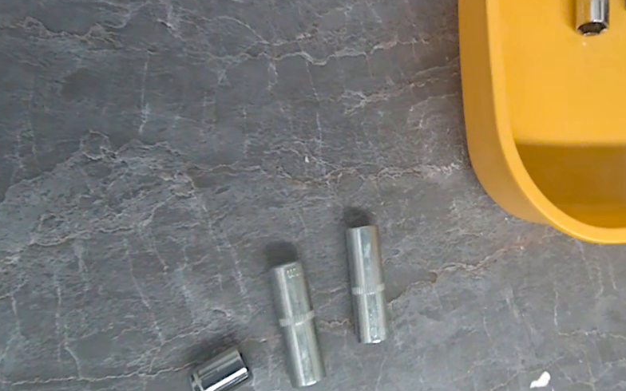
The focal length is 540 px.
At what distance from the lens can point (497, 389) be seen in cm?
25.2

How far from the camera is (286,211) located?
0.249 m

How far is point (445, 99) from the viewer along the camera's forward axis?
0.853 ft

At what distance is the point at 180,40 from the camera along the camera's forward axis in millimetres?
251

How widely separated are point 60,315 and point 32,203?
0.140 feet

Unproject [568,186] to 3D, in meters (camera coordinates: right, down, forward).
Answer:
(0.133, -0.004, 0.258)

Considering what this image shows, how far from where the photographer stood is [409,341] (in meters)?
0.250

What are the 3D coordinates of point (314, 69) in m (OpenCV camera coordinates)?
(0.003, -0.056, 0.255)

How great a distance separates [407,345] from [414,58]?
130 mm

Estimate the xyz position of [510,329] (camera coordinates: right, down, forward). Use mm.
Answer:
(98, 63, 254)

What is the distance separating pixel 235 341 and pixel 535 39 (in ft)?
0.655

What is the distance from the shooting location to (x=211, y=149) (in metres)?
0.248

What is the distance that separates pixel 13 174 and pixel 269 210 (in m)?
0.097

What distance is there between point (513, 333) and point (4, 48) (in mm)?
249

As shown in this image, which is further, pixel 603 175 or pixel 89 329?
pixel 603 175

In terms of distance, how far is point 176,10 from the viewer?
251 mm

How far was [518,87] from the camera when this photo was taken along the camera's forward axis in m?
0.259

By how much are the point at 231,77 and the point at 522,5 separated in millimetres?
151

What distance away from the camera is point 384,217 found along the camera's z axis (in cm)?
25.3
